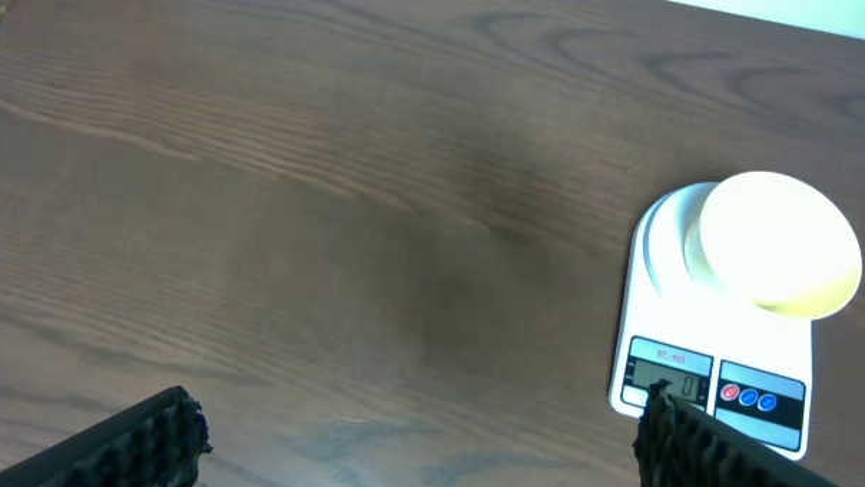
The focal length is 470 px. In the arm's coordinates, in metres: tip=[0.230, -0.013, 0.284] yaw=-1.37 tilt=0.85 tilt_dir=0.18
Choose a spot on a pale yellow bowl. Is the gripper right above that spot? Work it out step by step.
Pale yellow bowl: pixel (772, 248)
Spot straight below the gripper: (410, 443)
Offset right in the picture ≈ 0.296 m
Offset up in the picture ≈ 0.152 m
Picture right, in the arm's axes = (cos(yaw), sin(yaw)) = (cos(-1.37), sin(-1.37)) = (0.199, -0.980)
Picture up, in the arm's axes = (-sin(yaw), cos(yaw)) = (0.980, 0.199)
Move = offset right × picture right + offset up × picture up = 0.296 × (0.199, -0.980) + 0.152 × (0.980, 0.199) = (0.208, -0.260) m
Goal = tip + move = (0.230, -0.013) + (0.208, -0.260) = (0.438, -0.273) m
Length of the move = √(0.208² + (-0.260)²) = 0.333 m
Lined up (within 0.02 m)? 0.333 ≥ 0.02, so no
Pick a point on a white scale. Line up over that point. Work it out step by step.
White scale: pixel (702, 341)
Spot straight below the gripper: (410, 443)
Offset right in the picture ≈ 0.235 m
Offset up in the picture ≈ 0.079 m
Picture right, in the arm's axes = (cos(yaw), sin(yaw)) = (cos(-1.37), sin(-1.37)) = (0.199, -0.980)
Picture up, in the arm's axes = (-sin(yaw), cos(yaw)) = (0.980, 0.199)
Move = offset right × picture right + offset up × picture up = 0.235 × (0.199, -0.980) + 0.079 × (0.980, 0.199) = (0.124, -0.215) m
Goal = tip + move = (0.230, -0.013) + (0.124, -0.215) = (0.354, -0.228) m
Length of the move = √(0.124² + (-0.215)²) = 0.248 m
Lined up before moving (within 0.02 m)? 0.248 ≥ 0.02, so no
